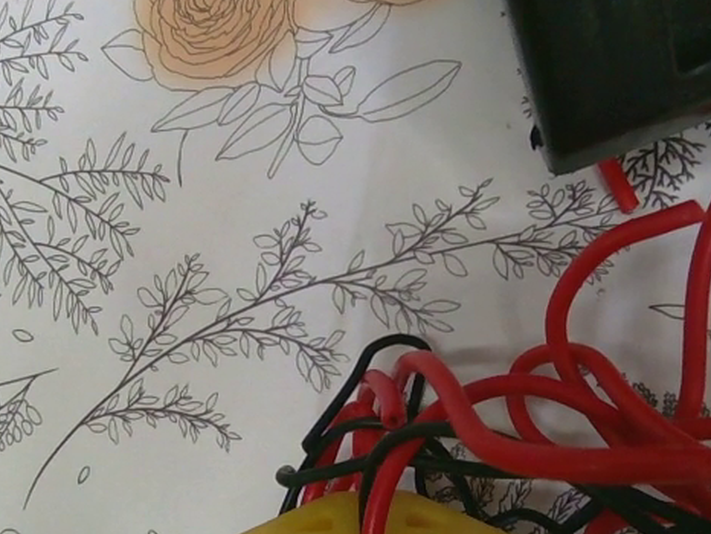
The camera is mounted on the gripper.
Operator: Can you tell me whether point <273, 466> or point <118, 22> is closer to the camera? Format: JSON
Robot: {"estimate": "point <273, 466>"}
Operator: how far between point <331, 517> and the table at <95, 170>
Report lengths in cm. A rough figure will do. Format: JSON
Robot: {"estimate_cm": 9}
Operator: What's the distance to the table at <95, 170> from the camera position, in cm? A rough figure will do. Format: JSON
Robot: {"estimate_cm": 13}
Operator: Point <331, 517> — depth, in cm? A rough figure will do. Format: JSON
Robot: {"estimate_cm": 8}
